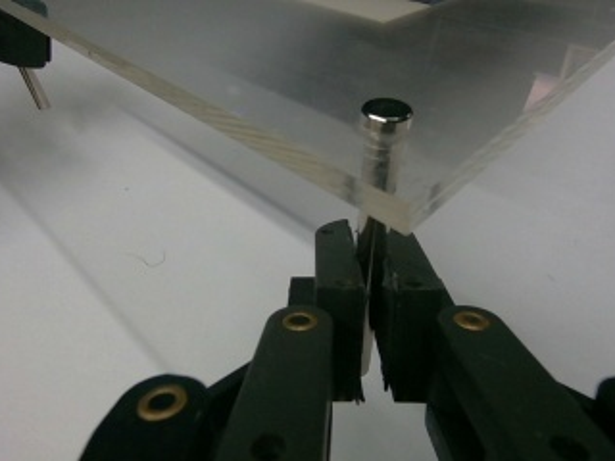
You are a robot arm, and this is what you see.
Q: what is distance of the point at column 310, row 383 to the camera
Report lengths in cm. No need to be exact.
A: ~6 centimetres
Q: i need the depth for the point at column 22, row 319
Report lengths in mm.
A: ~167 millimetres
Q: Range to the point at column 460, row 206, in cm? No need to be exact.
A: ~16 centimetres
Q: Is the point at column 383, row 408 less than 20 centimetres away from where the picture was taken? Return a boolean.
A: true
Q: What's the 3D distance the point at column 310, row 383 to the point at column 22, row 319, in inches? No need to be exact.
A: ~6 inches
